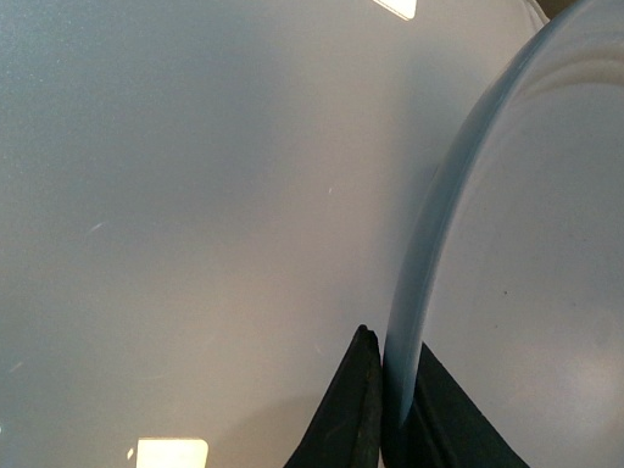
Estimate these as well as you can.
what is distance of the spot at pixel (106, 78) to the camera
About 327 mm.
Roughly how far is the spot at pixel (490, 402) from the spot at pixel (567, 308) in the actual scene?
About 37 mm.
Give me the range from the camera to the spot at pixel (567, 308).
About 136 mm.
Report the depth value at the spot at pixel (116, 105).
About 329 mm.
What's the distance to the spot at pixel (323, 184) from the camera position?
About 409 mm.
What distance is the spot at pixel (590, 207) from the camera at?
About 139 mm.
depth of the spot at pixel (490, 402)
About 125 mm.
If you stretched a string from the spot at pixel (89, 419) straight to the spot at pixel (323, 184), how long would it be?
About 238 mm.
